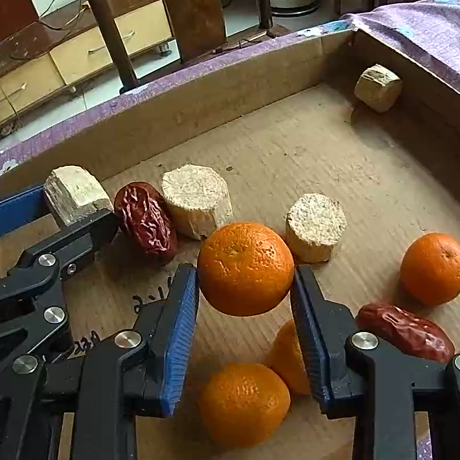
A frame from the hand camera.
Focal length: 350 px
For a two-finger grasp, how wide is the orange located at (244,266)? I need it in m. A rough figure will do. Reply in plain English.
The true width of the orange located at (244,266) is 0.03 m.
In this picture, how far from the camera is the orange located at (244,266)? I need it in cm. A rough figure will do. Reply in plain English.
The depth of the orange located at (244,266) is 11 cm.
